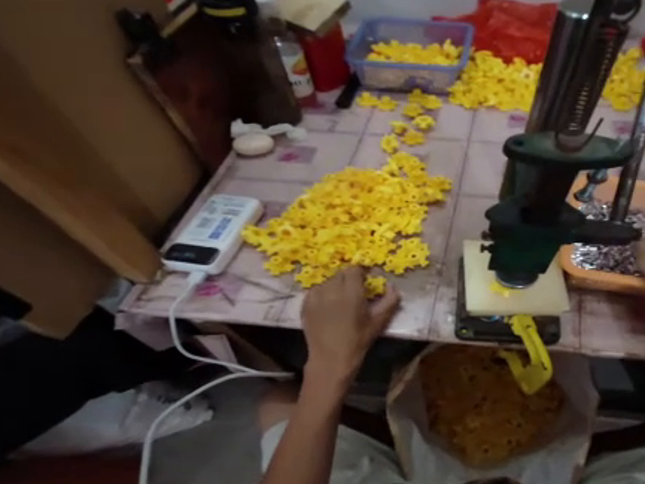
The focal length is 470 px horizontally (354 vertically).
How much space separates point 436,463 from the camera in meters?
0.645

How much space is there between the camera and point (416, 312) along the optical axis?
1.719 ft

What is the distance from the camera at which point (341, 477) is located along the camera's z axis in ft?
1.836

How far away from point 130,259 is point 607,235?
51.8 cm

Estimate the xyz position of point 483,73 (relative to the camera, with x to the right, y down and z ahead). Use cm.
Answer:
(28.1, -39.0, 81.8)

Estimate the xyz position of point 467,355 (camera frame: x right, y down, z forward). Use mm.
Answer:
(300, 320, 926)

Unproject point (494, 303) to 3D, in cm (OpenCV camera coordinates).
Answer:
(17.5, 8.4, 45.2)

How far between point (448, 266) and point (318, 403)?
258mm

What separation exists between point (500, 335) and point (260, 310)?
0.278m

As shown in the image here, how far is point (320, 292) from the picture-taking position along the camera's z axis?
520 millimetres

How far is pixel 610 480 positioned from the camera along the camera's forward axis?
0.500 meters

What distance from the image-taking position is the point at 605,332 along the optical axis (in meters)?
0.455

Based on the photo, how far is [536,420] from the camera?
81.4 centimetres

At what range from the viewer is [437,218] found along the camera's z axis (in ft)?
2.040

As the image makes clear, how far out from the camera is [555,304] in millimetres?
445
